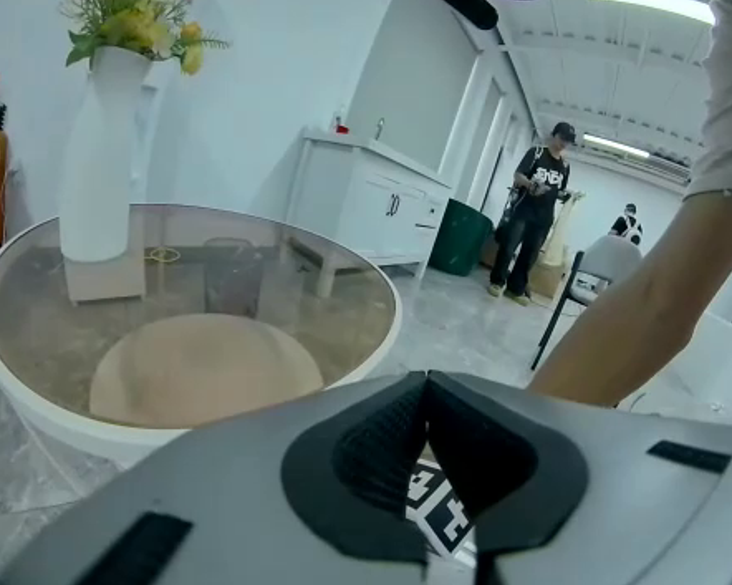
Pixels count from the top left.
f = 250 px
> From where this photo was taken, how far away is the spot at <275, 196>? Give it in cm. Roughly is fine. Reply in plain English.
The depth is 132 centimeters.
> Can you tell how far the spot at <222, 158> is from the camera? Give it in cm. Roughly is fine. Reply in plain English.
It's roughly 105 centimeters from the lens.
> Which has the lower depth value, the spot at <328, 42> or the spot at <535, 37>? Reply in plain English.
Going with the spot at <328, 42>.
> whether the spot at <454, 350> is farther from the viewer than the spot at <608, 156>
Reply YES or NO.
NO.
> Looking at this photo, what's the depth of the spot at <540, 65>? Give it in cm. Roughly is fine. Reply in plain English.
187 centimeters from the camera.
